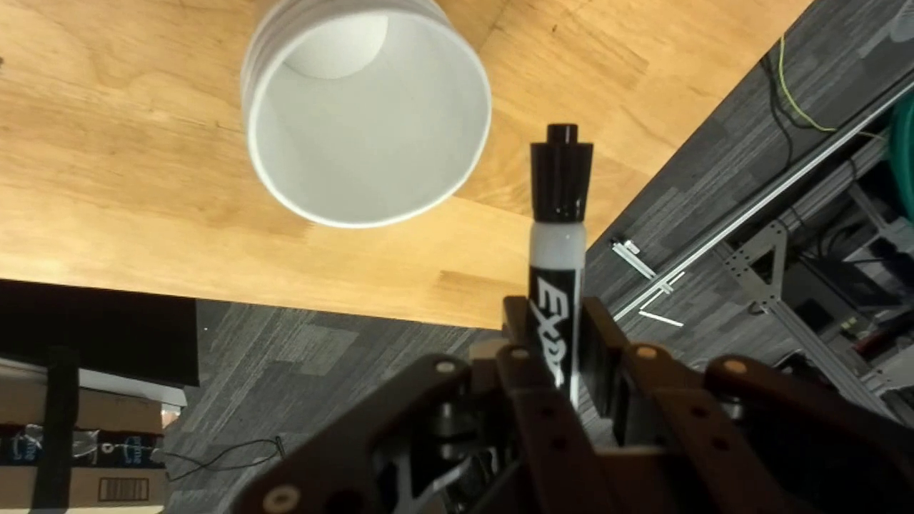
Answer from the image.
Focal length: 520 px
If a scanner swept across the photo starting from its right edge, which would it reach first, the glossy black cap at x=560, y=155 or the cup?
the glossy black cap
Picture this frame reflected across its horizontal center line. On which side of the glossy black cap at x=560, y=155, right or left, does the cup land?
left
